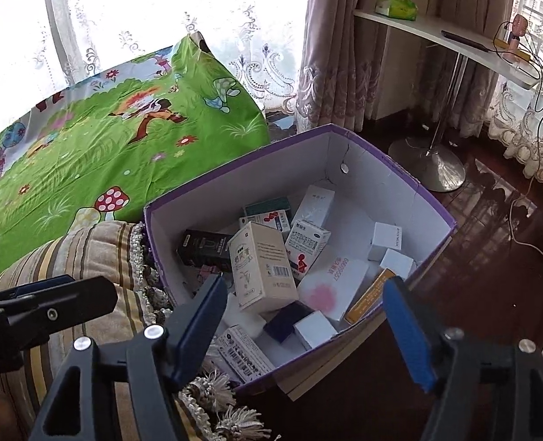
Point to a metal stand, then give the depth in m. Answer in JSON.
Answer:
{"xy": [451, 96], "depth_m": 0.866}

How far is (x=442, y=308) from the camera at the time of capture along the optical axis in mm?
767

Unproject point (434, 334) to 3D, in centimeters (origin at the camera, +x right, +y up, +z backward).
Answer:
(5.1, -3.8, -7.0)

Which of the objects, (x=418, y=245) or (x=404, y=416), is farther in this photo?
(x=404, y=416)

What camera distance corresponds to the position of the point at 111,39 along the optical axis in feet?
1.946

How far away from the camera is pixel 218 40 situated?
2.647 ft

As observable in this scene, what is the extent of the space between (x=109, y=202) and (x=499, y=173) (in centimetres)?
174.1

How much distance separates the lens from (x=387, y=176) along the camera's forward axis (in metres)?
0.345

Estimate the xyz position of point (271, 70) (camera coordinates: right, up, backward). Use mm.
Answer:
(-14, 626, -1011)

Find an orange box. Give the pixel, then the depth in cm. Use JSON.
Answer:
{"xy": [368, 296], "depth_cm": 28.8}

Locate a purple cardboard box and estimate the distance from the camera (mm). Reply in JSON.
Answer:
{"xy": [416, 192], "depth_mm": 307}

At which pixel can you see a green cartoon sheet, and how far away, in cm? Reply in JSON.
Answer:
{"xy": [104, 153], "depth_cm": 41.7}

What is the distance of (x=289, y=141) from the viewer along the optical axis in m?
0.372

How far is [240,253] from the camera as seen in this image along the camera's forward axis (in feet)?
1.042

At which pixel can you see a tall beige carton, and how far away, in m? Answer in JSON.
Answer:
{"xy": [262, 267], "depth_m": 0.292}

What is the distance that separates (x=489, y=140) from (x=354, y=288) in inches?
59.13

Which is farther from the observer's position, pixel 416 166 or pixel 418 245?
pixel 416 166

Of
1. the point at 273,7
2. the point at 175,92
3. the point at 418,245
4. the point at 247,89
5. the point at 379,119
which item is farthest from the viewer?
the point at 379,119

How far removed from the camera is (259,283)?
28.1 cm

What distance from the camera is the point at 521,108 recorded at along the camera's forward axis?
2.796 ft

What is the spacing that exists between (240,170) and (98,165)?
0.869 feet

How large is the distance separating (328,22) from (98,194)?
35.16 inches
